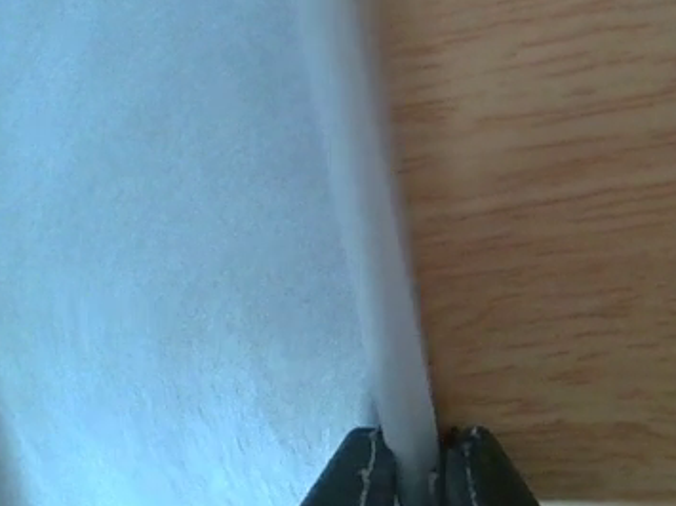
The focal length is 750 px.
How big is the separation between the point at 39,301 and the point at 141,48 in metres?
0.045

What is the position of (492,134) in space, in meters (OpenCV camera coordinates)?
(0.018, -0.014, 0.084)

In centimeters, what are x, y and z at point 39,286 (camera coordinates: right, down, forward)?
(-4.5, 0.5, 11.9)

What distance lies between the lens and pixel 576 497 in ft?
0.307

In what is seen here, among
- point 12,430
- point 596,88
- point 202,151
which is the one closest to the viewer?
point 596,88

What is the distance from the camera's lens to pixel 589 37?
0.251ft

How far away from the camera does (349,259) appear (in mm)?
94

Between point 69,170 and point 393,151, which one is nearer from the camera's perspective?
point 393,151

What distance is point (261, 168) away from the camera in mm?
96

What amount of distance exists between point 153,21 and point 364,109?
31 millimetres

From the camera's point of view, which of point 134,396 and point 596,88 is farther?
point 134,396

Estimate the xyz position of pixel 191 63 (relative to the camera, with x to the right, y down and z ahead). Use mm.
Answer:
(-18, -24, 96)

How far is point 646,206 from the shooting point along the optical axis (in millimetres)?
79

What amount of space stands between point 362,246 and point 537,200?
22 millimetres

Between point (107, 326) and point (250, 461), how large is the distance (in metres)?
0.029

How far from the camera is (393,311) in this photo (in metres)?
0.094

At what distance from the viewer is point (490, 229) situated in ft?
0.287

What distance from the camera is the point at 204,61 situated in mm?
95

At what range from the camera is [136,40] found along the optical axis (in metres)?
0.098

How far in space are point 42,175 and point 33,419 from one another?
0.043 m

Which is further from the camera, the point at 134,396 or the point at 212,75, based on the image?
the point at 134,396

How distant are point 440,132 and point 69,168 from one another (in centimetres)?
5.5

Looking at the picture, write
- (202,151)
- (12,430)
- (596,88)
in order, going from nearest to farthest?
(596,88)
(202,151)
(12,430)
